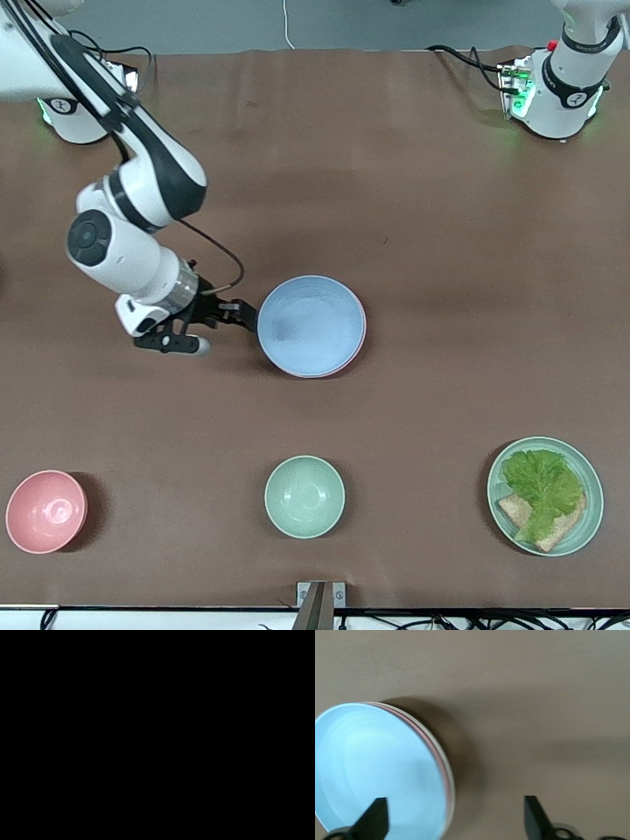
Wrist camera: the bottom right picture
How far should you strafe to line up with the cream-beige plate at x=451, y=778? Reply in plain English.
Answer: About 1.1 cm left.
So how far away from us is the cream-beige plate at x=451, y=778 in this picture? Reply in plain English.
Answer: Approximately 26.1 cm.
